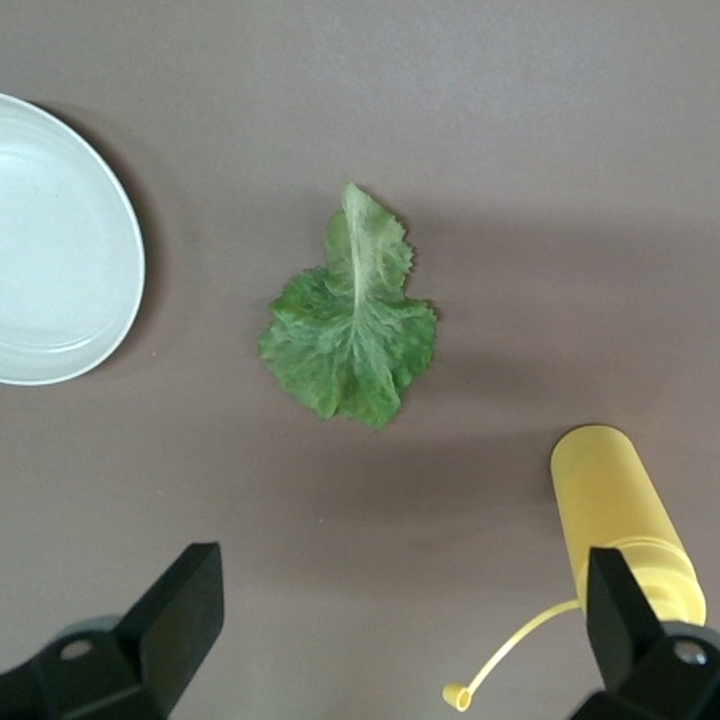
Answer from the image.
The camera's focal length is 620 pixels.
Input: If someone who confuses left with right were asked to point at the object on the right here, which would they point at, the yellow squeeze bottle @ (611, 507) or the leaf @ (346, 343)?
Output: the leaf
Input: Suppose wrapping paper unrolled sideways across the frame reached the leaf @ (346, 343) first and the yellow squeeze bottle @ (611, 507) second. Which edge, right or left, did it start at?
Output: left
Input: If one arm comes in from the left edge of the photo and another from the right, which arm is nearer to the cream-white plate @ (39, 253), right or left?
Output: left
